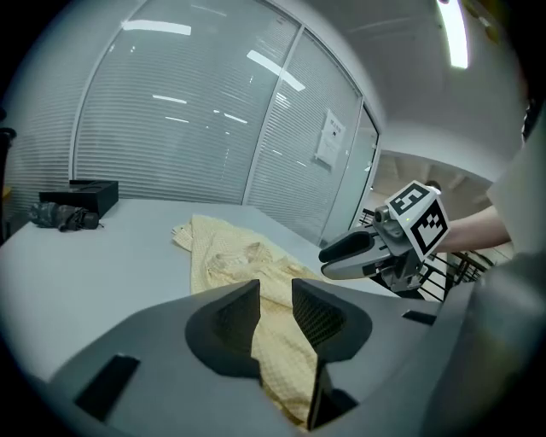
Question: distance camera the spot at pixel (347,162)
Use m.
Answer: 1.318

Question: Depth estimate for the spot at pixel (340,189), please. Use m.
Answer: 1.446

Question: How far away from the viewer does the spot at pixel (386,260) sit (m)?
Answer: 0.137

Question: How far is the spot at pixel (219,173) from me, looking through this camera (m)?
Answer: 0.689

Question: Depth of the spot at pixel (203,254) from the viewer (m)?
Answer: 0.251

Question: Work out whether the spot at pixel (236,201) or the spot at pixel (275,289) is the more distant one.
Answer: spot at pixel (236,201)

